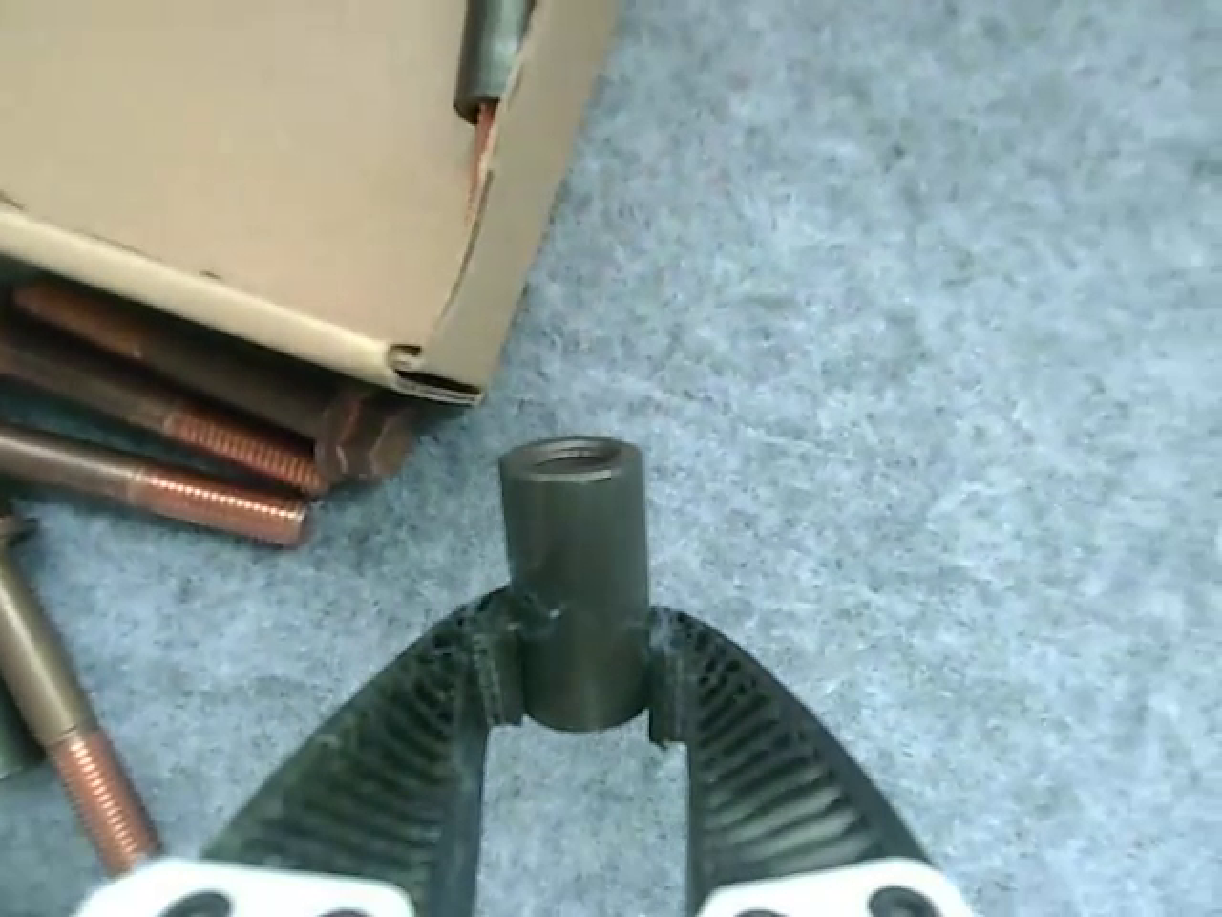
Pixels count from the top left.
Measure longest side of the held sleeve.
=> 0.036 m
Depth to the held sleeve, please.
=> 0.096 m
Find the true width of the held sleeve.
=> 0.016 m
